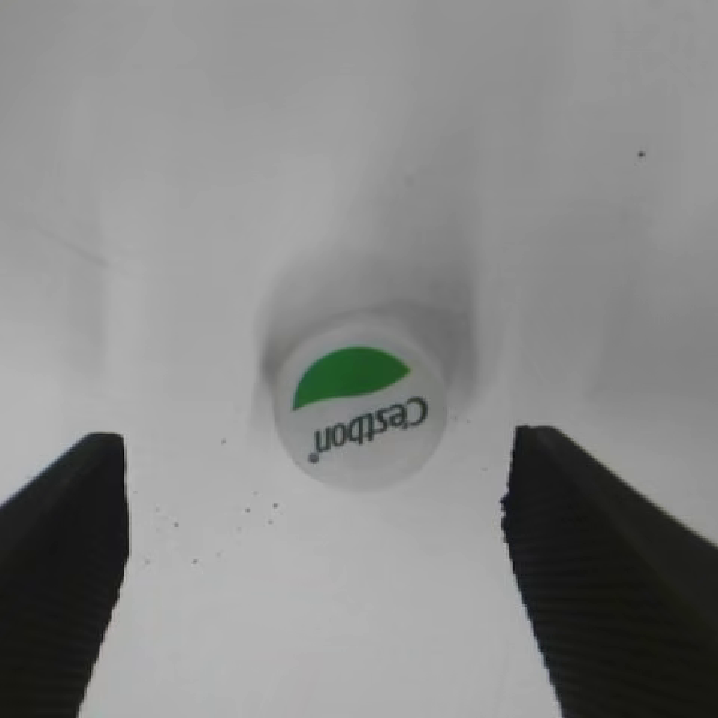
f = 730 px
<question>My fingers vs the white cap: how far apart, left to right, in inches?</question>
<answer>Right 0.3in.</answer>
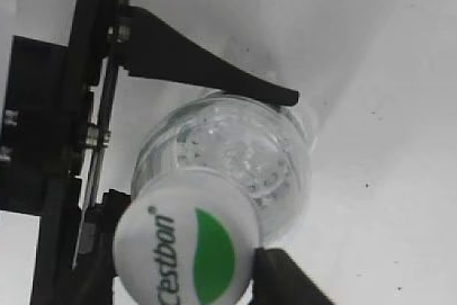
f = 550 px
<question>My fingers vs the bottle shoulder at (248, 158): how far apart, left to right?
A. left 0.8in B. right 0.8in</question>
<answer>B</answer>
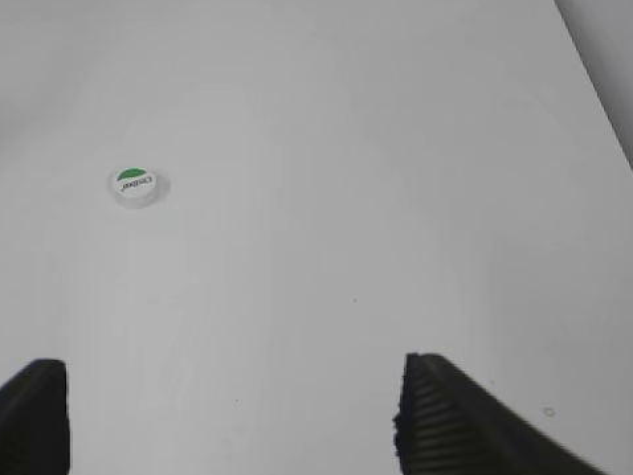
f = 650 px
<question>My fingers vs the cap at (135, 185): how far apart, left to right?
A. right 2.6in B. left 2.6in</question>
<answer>B</answer>
